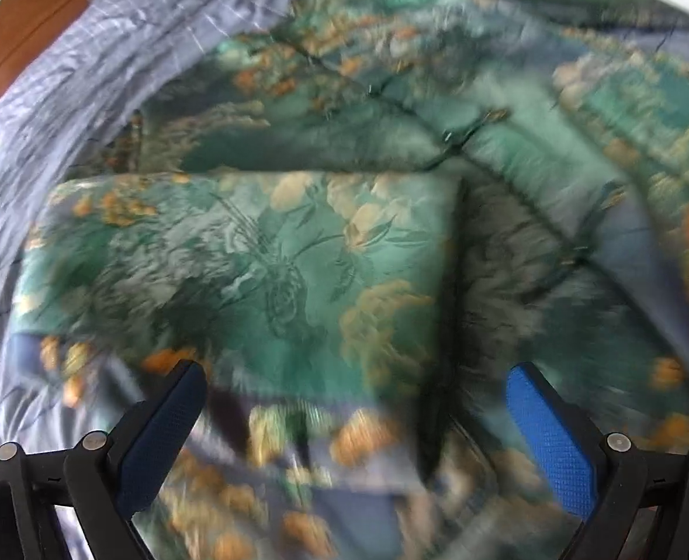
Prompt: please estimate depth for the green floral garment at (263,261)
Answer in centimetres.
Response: The z-distance from the camera to the green floral garment at (263,261) is 15.8 centimeters.

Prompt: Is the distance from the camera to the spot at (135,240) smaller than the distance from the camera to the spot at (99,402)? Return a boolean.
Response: False

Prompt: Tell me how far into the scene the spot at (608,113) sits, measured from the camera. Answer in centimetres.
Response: Along the camera's viewing axis, the spot at (608,113) is 16.7 centimeters out.

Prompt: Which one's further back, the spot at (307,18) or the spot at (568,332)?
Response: Of the spot at (307,18) and the spot at (568,332), the more remote from the camera is the spot at (307,18).

